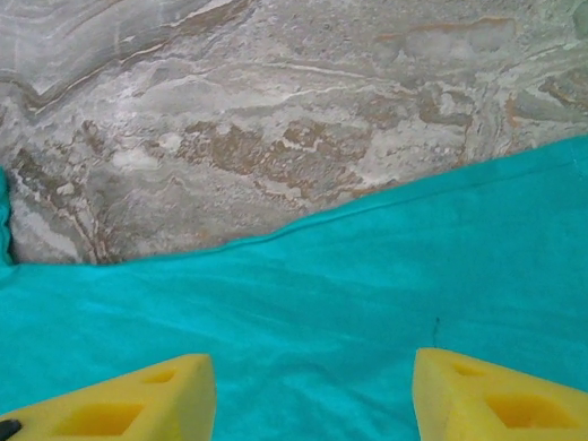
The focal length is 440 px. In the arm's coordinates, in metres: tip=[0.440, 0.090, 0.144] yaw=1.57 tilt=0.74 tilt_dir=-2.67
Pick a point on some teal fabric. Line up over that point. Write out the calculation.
Teal fabric: pixel (519, 261)
Spot straight below the gripper: (415, 328)
Error right in the picture ≈ 0.047 m
Error up in the picture ≈ 0.029 m
Picture right, in the arm's axes = (cos(yaw), sin(yaw)) = (cos(1.57), sin(1.57)) = (0.001, 1.000)
Picture up, in the arm's axes = (-sin(yaw), cos(yaw)) = (-1.000, 0.001)
Move = error right * picture right + error up * picture up = 0.047 * (0.001, 1.000) + 0.029 * (-1.000, 0.001) = (-0.029, 0.047) m
Goal = tip + move = (0.440, 0.090) + (-0.029, 0.047) = (0.411, 0.137) m
Distance to move = sqrt((-0.029)^2 + 0.047^2) = 0.055 m
Lined up before moving (within 0.02 m)? 0.055 >= 0.02, so no
